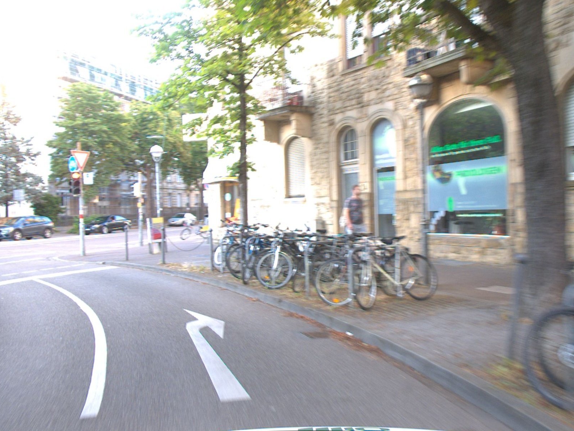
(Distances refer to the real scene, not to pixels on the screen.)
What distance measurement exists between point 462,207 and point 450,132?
5.10 metres

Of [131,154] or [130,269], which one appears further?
[131,154]

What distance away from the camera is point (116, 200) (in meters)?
73.5

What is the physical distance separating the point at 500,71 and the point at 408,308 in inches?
139

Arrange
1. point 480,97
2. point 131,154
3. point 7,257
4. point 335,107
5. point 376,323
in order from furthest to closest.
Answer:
point 131,154 > point 7,257 > point 335,107 > point 480,97 > point 376,323

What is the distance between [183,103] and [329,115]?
4.58 meters

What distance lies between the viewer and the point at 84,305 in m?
10.2

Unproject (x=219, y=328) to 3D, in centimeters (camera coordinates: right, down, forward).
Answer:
(-92, 147, 797)

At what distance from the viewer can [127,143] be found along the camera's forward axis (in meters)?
60.1

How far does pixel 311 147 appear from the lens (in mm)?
19212

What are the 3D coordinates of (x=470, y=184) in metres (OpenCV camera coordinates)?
(4.31, -0.71, 13.40)

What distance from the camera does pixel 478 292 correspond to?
9.23 meters

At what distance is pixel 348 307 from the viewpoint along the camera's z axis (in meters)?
8.65

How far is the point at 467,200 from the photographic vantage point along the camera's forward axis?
1353 centimetres

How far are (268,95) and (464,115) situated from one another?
24.0ft

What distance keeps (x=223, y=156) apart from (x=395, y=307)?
11460mm

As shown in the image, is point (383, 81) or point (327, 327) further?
point (383, 81)

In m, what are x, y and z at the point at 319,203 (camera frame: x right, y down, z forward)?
(1.05, -0.38, 18.90)

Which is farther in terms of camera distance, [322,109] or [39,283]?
[322,109]

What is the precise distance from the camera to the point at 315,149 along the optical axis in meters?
19.0

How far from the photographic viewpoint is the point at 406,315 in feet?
25.6

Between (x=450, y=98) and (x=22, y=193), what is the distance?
39.8 metres

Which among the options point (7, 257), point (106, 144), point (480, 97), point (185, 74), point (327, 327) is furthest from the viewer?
point (106, 144)
